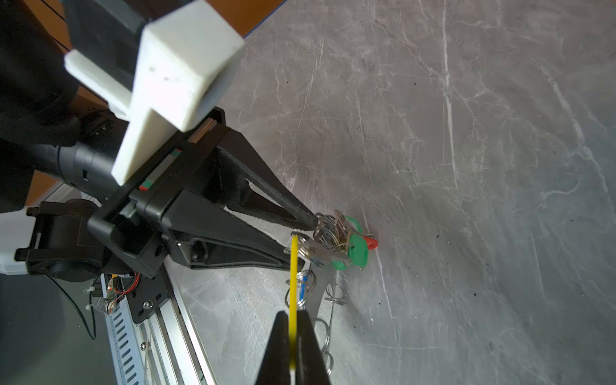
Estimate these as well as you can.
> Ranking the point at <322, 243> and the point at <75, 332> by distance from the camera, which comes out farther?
The point at <75, 332>.
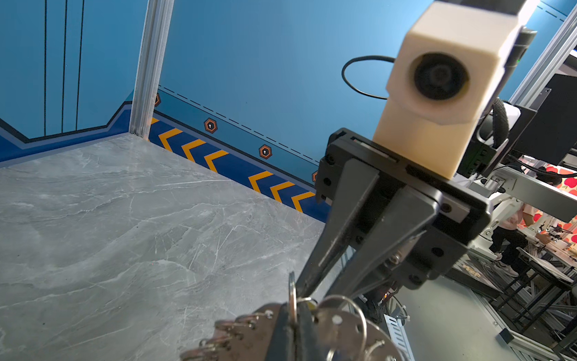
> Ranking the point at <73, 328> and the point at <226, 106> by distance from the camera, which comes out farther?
The point at <226, 106>.
